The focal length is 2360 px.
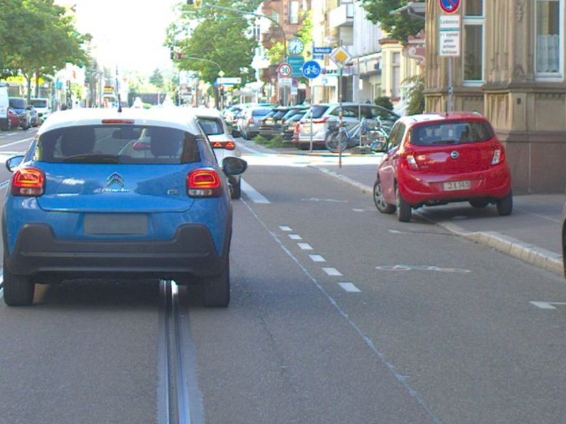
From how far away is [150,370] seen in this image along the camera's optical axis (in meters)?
13.5

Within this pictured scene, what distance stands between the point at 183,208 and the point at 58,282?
1212 millimetres

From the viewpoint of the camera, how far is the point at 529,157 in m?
38.6

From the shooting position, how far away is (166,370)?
13551mm

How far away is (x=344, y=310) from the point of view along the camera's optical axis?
1775 cm

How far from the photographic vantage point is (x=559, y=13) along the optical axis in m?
38.9

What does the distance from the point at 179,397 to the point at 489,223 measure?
64.2 ft

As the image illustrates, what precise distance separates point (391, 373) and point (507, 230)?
15040 millimetres

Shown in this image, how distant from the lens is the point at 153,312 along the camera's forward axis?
17.2m

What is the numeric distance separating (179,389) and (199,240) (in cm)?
400

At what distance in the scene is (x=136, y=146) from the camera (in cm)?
1692

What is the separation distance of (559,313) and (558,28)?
21388 millimetres

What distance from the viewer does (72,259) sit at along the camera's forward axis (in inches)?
655

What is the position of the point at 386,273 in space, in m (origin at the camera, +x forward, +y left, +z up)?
(22.01, -0.96, -0.56)

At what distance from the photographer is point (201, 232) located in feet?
54.8

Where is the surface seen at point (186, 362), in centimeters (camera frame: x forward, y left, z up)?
(1440, 59, -91)

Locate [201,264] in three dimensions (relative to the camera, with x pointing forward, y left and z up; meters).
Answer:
(16.67, 0.58, -0.37)

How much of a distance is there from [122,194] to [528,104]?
23.6 m
